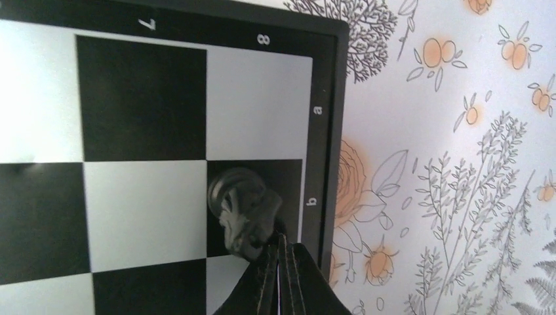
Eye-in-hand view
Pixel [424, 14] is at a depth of 12 cm.
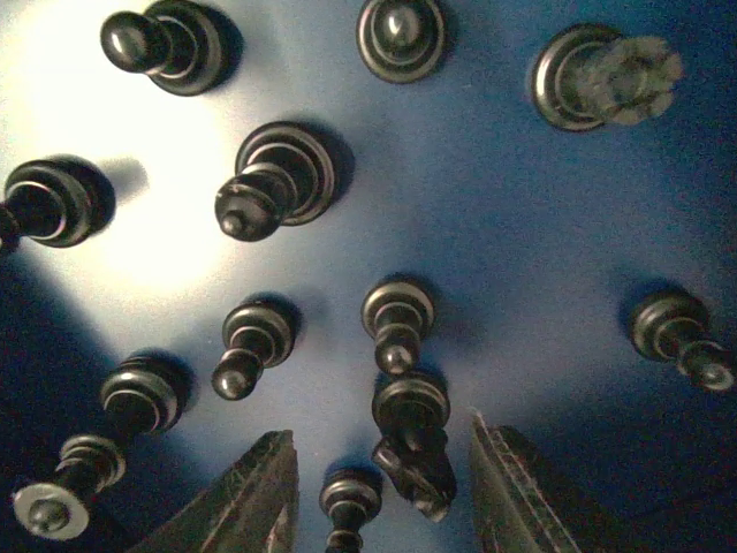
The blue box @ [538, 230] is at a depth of 10 cm.
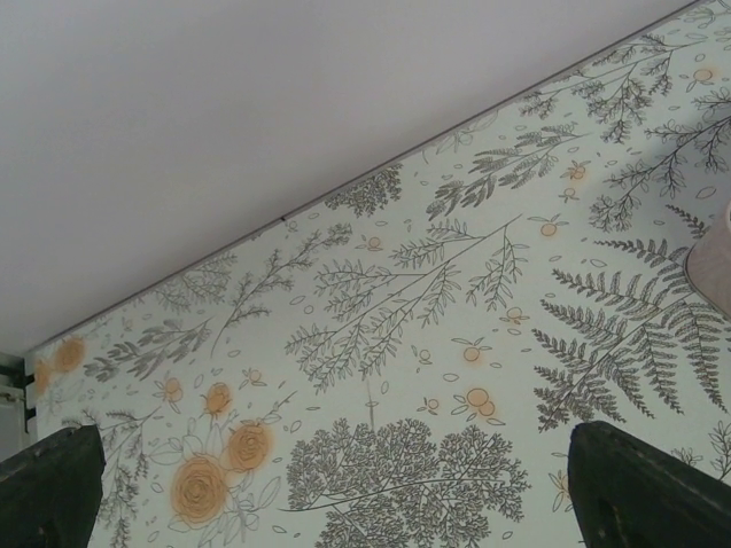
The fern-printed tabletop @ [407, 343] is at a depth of 30 cm.
